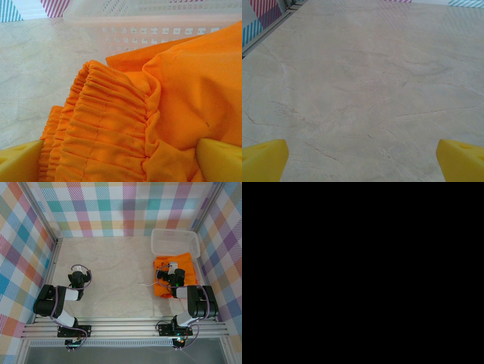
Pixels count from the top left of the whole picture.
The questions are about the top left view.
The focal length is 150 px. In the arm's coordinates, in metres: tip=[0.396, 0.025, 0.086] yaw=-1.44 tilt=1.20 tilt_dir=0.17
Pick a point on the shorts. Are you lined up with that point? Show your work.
Shorts: pixel (109, 121)
Spot straight below the gripper: (121, 147)
Offset right in the picture ≈ -0.004 m
Offset up in the picture ≈ 0.003 m
Picture right, in the arm's axes = (cos(yaw), sin(yaw)) = (cos(-1.44), sin(-1.44)) = (0.130, -0.991)
Picture up, in the arm's axes = (-sin(yaw), cos(yaw)) = (0.991, 0.130)
Move = offset right * picture right + offset up * picture up = -0.004 * (0.130, -0.991) + 0.003 * (0.991, 0.130) = (0.002, 0.004) m
Target = tip + move = (0.396, 0.025) + (0.002, 0.004) = (0.398, 0.029) m
Distance to move = sqrt(0.002^2 + 0.004^2) = 0.004 m
Lined up (within 0.02 m)? 0.004 < 0.02, so yes
